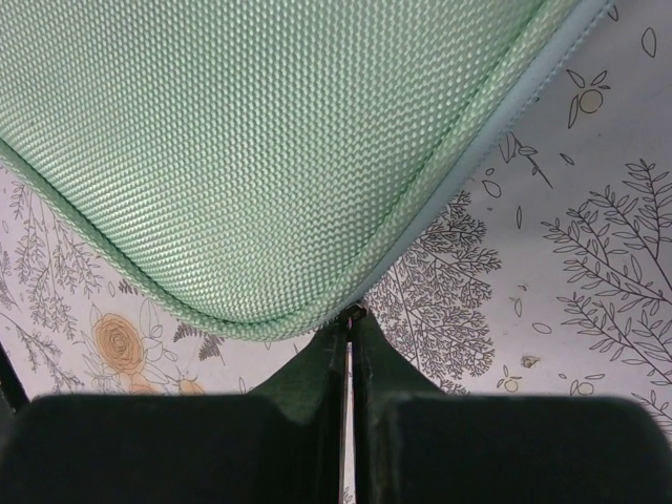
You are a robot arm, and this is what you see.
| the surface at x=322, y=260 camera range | 4.0 inches. |
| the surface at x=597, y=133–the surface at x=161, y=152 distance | 5.6 inches. |
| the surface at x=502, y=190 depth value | 6.8 inches. |
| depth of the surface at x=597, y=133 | 6.1 inches. |
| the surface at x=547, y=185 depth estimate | 6.5 inches. |
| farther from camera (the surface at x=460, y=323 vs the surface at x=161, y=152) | The surface at x=460, y=323. |
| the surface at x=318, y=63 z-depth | 3.6 inches. |
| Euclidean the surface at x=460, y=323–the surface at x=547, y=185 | 2.6 inches. |
